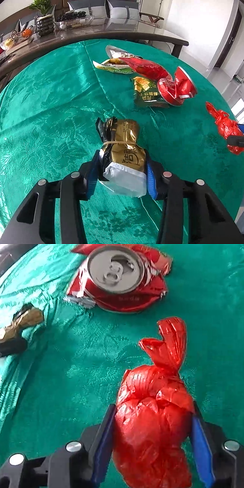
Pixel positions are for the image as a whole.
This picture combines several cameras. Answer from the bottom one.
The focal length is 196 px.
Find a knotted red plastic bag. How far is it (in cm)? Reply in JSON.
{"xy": [154, 426], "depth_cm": 9.9}
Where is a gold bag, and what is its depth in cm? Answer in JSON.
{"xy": [24, 321], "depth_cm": 19.7}
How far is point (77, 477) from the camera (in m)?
0.06
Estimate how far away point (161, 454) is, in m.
0.10
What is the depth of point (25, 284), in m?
0.30
